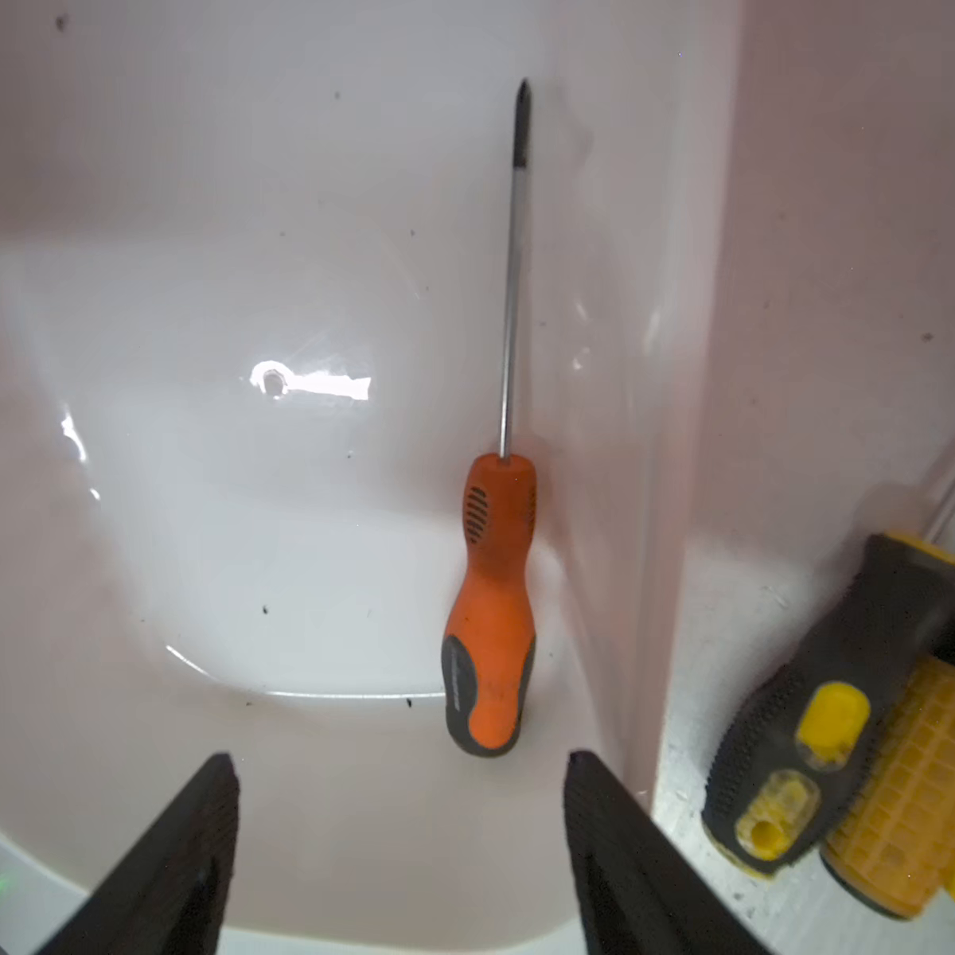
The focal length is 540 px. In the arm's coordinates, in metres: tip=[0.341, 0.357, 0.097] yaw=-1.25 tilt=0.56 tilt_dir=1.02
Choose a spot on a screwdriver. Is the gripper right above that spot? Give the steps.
Screwdriver: at (488, 634)
Going straight down, the gripper lands at: (489, 671)
Gap right in the image ≈ -0.001 m
Gap up in the image ≈ 0.010 m
Image right, in the arm's axes = (cos(yaw), sin(yaw)) = (cos(-1.25), sin(-1.25)) = (0.315, -0.949)
Image up, in the arm's axes = (-sin(yaw), cos(yaw)) = (0.949, 0.315)
Move = gap right · image right + gap up · image up = -0.001 · (0.315, -0.949) + 0.010 · (0.949, 0.315) = (0.009, 0.004) m
Target = tip + move = (0.341, 0.357) + (0.009, 0.004) = (0.350, 0.361) m
Length of the move = √(0.009² + 0.004²) = 0.010 m
Lined up (within 0.02 m)? 0.010 < 0.02, so yes
